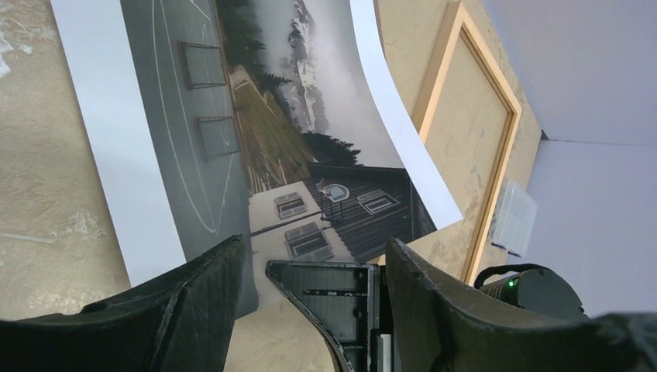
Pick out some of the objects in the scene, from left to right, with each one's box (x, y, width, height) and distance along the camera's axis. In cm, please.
1. large photo print: [122, 0, 313, 315]; 30.3 cm
2. wooden frame: [178, 41, 50, 48]; 25.2 cm
3. wooden frame: [412, 1, 109, 284]; 48.3 cm

